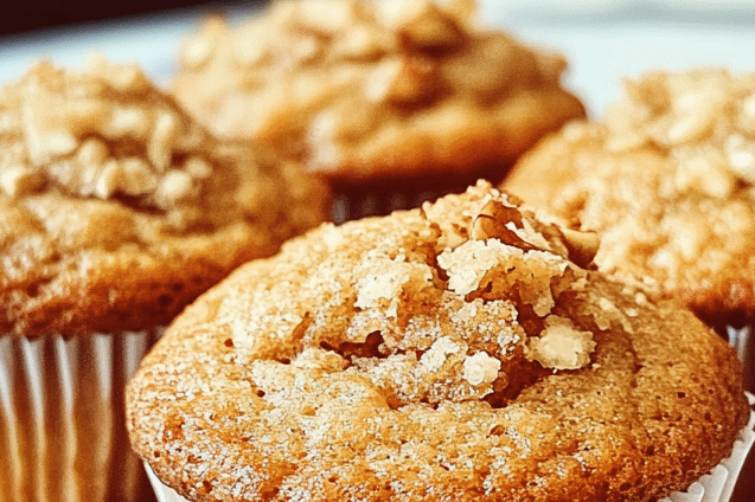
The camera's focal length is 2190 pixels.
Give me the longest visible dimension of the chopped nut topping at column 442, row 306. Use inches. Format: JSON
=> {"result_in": 2.0}
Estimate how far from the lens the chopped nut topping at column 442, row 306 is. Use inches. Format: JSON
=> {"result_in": 10.6}
